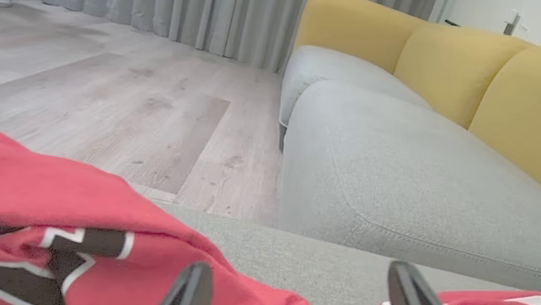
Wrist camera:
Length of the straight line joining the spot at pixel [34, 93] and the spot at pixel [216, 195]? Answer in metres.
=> That's roughly 0.826m.
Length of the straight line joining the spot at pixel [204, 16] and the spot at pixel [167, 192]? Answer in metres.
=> That's roughly 2.563m.
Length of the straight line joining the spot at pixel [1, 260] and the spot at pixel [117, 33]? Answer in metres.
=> That's roughly 3.272m.
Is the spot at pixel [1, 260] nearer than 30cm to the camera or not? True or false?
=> True
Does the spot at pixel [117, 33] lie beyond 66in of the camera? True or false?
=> True
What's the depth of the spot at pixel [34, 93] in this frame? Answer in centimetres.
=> About 163.9cm.
